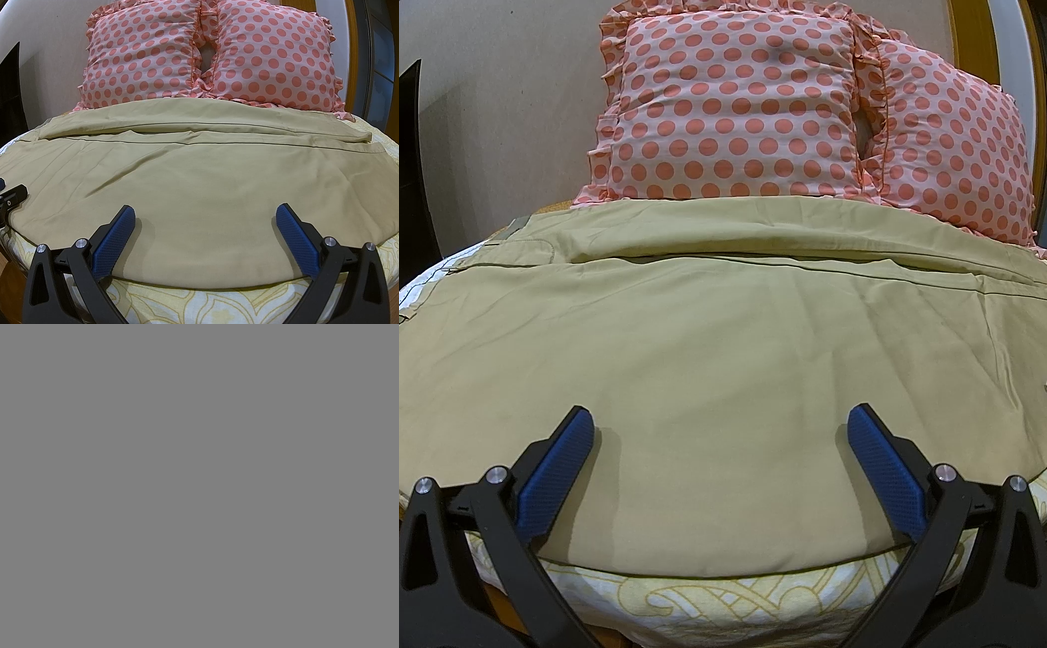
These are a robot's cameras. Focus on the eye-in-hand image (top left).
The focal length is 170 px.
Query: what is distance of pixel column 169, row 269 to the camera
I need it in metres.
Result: 0.081 metres
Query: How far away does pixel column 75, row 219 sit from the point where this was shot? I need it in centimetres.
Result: 10.4 centimetres
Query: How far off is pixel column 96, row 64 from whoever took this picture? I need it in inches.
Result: 16.7 inches
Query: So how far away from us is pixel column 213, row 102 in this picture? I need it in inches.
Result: 11.2 inches
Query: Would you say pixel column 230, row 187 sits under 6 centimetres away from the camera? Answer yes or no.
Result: no
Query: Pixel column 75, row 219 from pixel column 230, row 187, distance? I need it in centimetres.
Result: 13.3 centimetres
